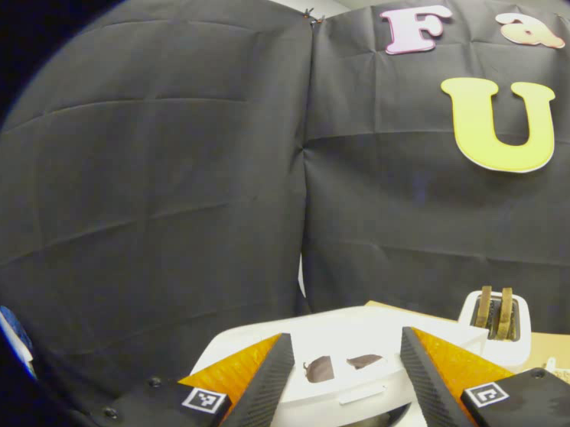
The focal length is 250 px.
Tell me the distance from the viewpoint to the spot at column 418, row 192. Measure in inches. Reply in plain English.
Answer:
From where the picture was taken, the spot at column 418, row 192 is about 24.2in away.
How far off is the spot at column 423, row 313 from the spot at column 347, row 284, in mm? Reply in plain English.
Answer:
The Euclidean distance from the spot at column 347, row 284 to the spot at column 423, row 313 measures 296mm.
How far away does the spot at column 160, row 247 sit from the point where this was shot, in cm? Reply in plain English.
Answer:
The range from the camera to the spot at column 160, row 247 is 67.4cm.
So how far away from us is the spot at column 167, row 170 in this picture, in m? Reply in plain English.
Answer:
The estimated depth of the spot at column 167, row 170 from the camera is 0.669m.
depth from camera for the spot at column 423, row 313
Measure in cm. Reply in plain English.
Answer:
From the lens, the spot at column 423, row 313 is about 62.8cm away.
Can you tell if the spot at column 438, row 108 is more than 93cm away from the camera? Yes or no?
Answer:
No
